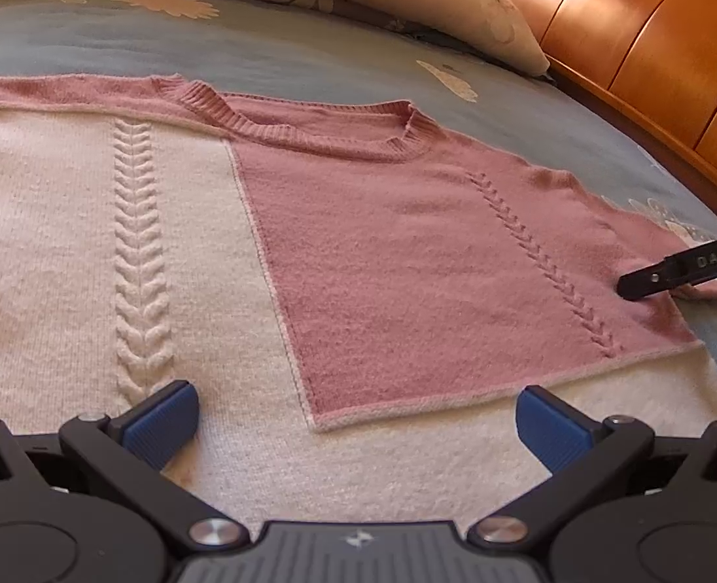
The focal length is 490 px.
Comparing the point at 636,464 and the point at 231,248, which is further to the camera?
the point at 231,248

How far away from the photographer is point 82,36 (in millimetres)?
333

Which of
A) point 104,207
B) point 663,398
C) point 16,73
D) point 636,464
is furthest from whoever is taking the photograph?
point 16,73

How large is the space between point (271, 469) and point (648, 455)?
0.324ft

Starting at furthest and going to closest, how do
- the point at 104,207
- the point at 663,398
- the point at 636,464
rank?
the point at 663,398, the point at 104,207, the point at 636,464

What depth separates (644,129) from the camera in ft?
2.688

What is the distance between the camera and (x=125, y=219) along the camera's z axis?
186 mm

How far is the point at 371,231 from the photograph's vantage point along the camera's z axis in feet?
0.804

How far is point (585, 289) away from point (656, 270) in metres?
0.047

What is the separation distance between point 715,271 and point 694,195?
0.648m

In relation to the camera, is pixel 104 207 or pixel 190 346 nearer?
pixel 190 346

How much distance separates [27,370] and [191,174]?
0.451 ft

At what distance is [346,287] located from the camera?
0.205 metres

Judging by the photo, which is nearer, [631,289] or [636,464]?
[636,464]

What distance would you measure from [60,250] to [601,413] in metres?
0.236

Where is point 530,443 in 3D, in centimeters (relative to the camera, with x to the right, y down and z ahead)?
(5.2, 4.6, 13.6)

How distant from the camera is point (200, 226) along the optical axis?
0.661 feet

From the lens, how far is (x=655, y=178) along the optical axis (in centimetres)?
66.6

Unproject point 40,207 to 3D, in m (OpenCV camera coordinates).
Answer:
(-0.132, -0.034, 0.169)

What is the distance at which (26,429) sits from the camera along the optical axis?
10.7 cm

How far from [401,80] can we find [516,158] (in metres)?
0.182

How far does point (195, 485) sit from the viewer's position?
0.119 meters

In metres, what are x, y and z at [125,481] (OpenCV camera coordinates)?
(-0.039, 0.032, 0.070)
